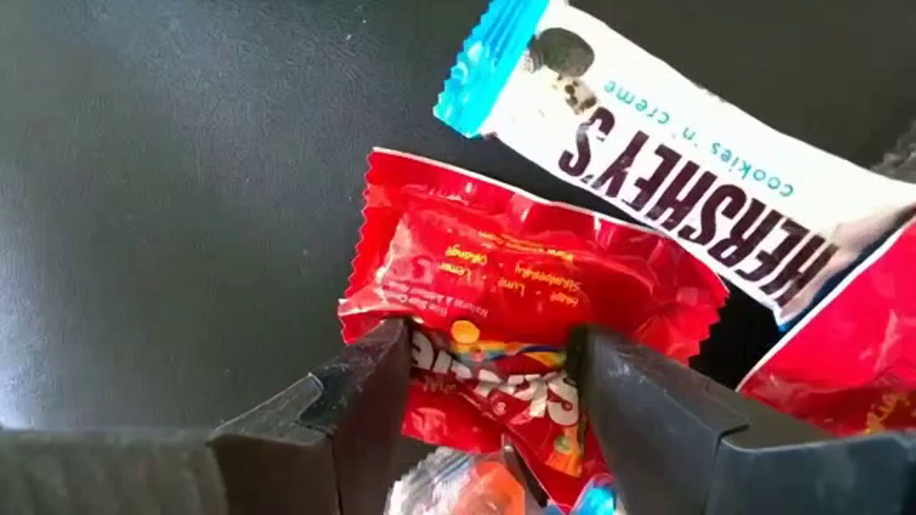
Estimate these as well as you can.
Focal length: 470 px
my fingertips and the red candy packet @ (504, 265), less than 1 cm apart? No.
